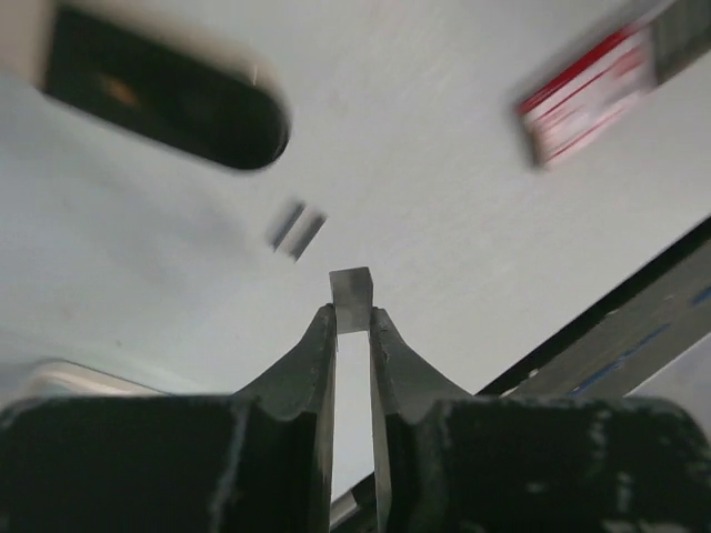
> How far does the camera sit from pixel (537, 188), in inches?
9.5
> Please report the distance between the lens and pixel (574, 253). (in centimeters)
27.9
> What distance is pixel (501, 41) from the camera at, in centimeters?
19.2
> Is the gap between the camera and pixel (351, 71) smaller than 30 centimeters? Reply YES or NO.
YES.
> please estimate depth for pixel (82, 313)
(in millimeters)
187
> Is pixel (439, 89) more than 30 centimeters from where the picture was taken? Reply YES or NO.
NO.
